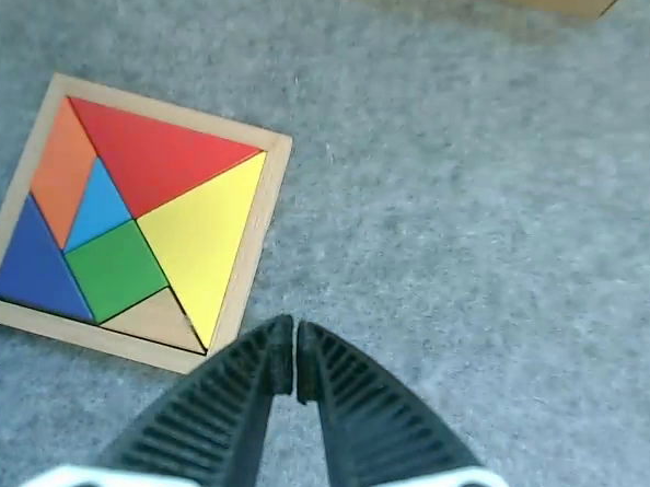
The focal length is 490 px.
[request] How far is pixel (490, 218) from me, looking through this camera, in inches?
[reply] 9.8in, roughly.
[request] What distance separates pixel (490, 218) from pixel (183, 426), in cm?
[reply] Close to 19.9cm.
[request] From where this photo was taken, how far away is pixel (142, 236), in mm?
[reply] 230mm from the camera.
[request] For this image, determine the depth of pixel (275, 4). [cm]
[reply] The depth is 26.1cm.
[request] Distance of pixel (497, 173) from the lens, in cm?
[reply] Estimated at 25.2cm.
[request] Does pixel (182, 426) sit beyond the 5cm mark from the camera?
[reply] yes
